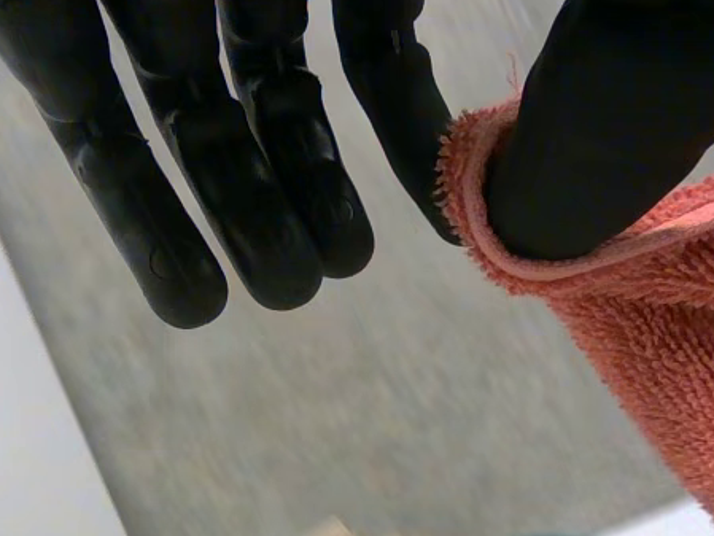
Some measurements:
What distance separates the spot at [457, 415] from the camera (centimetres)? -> 63.2 cm
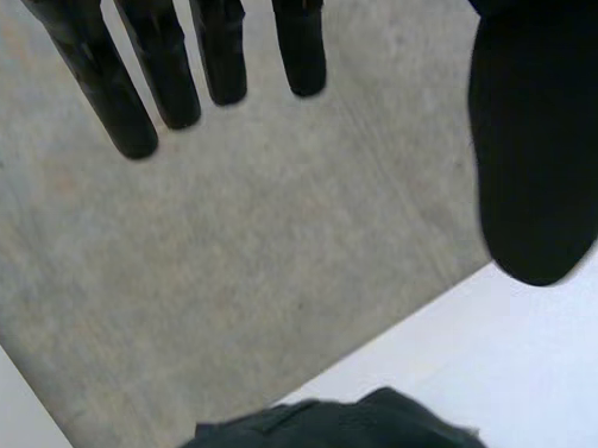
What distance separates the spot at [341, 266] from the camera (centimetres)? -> 67.3 cm
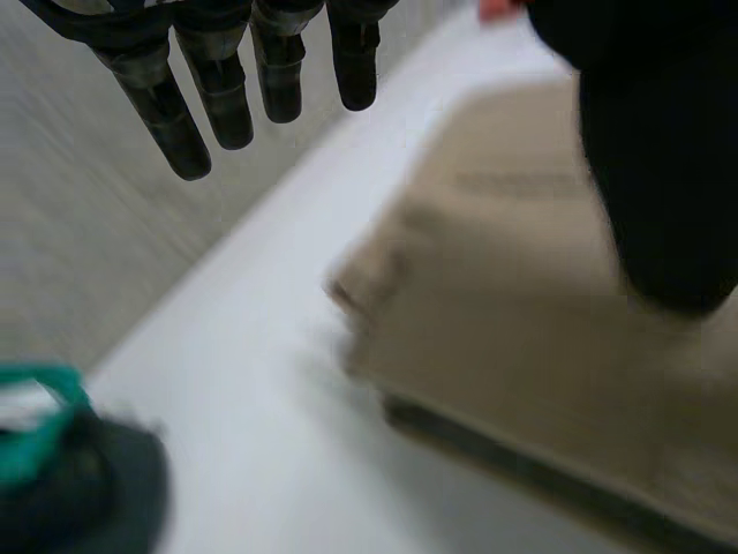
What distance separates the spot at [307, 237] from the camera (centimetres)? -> 44.7 cm
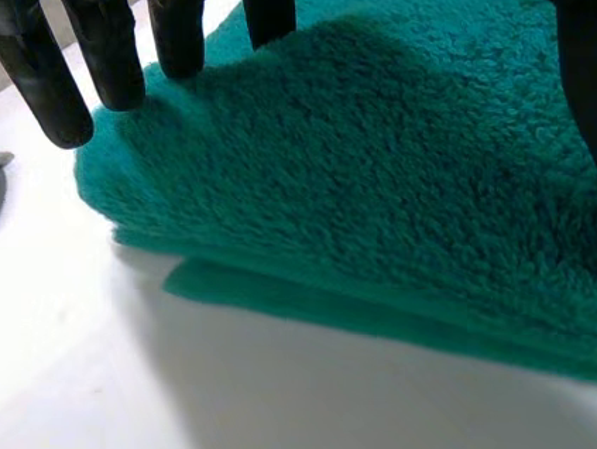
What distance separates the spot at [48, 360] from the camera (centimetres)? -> 19.6 cm
